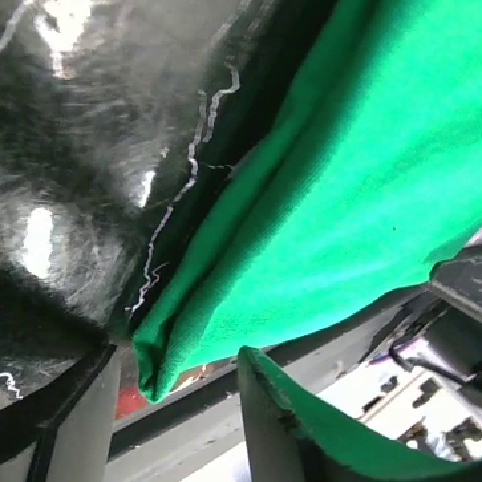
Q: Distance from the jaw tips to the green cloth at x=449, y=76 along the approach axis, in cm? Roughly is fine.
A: 4 cm ahead.
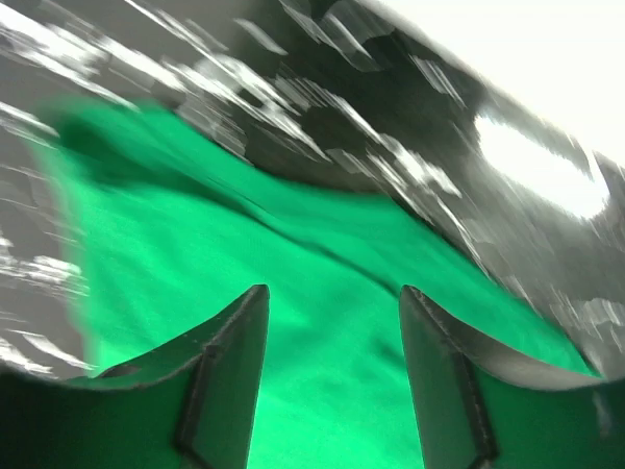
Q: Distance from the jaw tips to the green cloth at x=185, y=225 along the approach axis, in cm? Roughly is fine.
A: 8 cm ahead.
